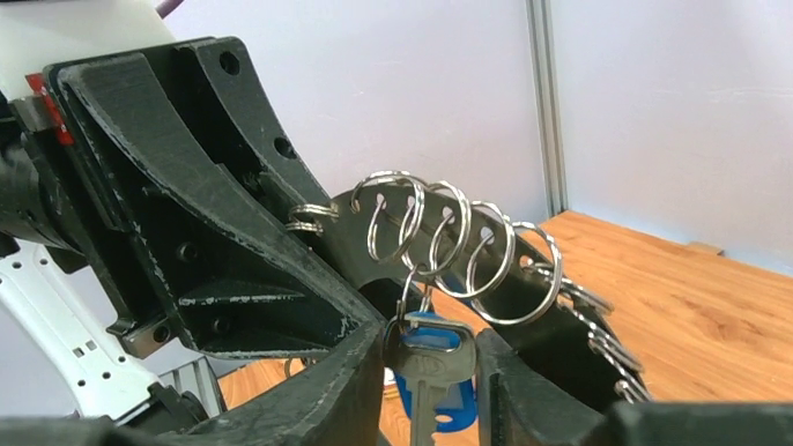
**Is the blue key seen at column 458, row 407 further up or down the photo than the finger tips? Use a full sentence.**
In the photo, the blue key seen at column 458, row 407 appears further down.

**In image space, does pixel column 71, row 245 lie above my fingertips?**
Yes.

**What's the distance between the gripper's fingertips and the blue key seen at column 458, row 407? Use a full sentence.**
Distance from the claw tips to the blue key seen at column 458, row 407 is estimated at 2.4 cm.

